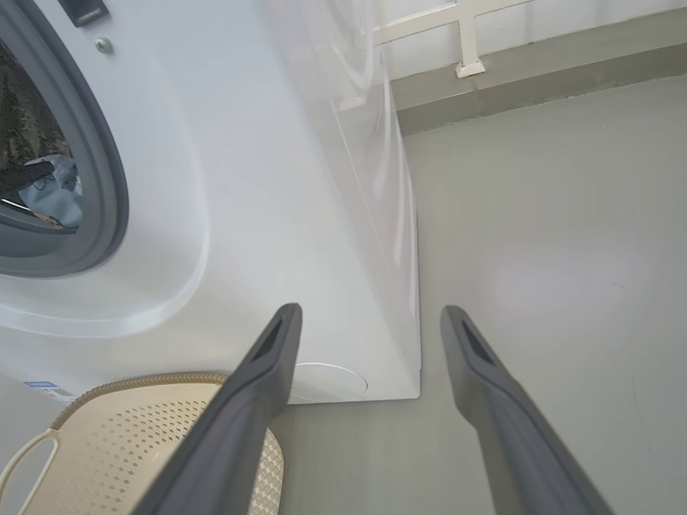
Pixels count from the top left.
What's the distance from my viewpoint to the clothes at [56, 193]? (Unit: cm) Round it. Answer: 34
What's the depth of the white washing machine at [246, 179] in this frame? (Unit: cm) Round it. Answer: 21
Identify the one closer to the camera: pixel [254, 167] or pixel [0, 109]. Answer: pixel [254, 167]
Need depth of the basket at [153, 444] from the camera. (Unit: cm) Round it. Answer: 48
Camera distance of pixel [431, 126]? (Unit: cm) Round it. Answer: 87
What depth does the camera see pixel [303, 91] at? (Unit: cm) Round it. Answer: 18
